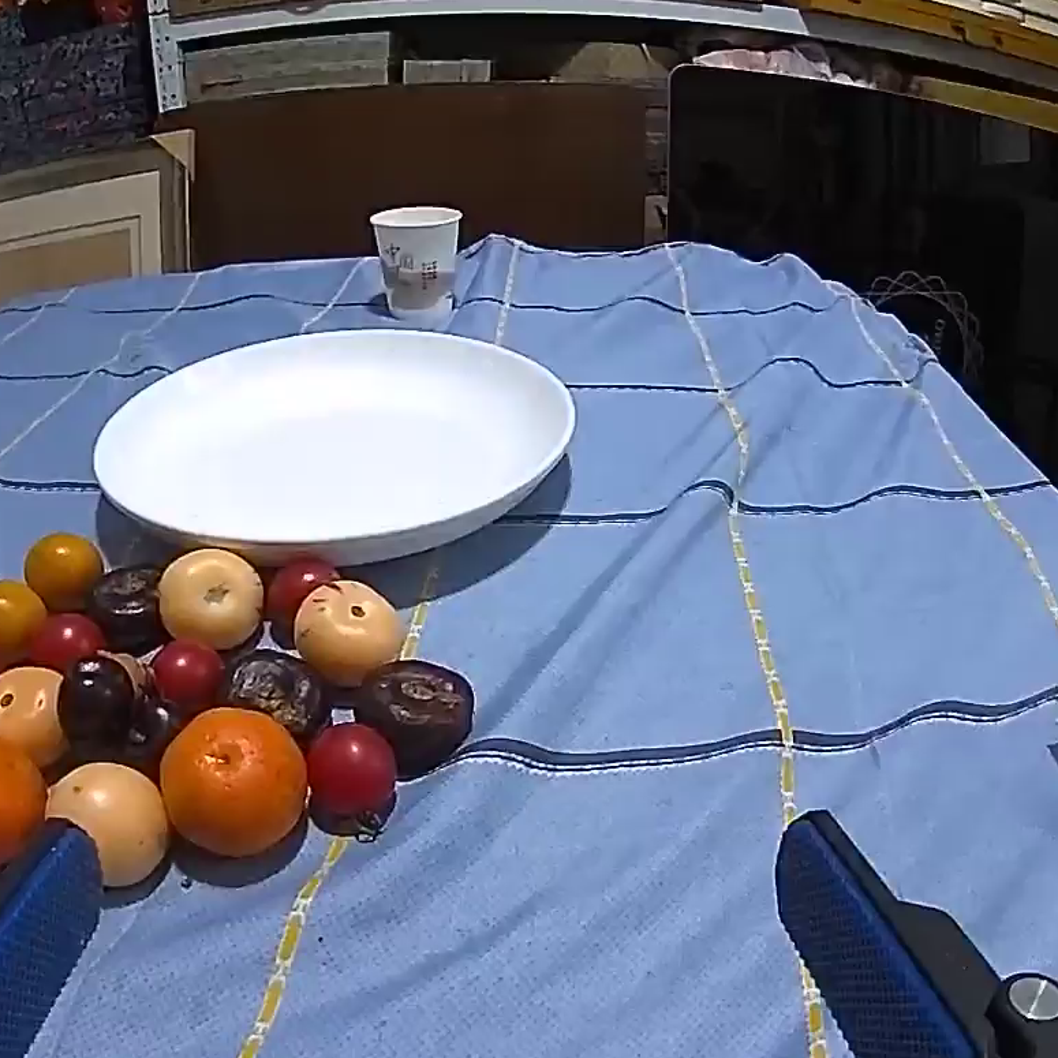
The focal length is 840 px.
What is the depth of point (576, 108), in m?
1.28
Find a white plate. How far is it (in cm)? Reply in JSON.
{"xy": [343, 448], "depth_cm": 46.8}
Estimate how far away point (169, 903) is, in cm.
24.3
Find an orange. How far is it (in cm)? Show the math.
Position in the image: (230, 774)
Edge pixels: (232, 707), (232, 856)
Size in the image = 856 - 707 = 149 px
Physical size: about 4.7 cm
Distance = focal length * physical size / size in the image = 840 * 4.7 / 149 = 26.5 cm
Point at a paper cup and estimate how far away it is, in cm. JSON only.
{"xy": [419, 238], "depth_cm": 61.7}
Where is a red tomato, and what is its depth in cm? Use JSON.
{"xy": [183, 669], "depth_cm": 30.1}
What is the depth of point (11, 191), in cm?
136.8
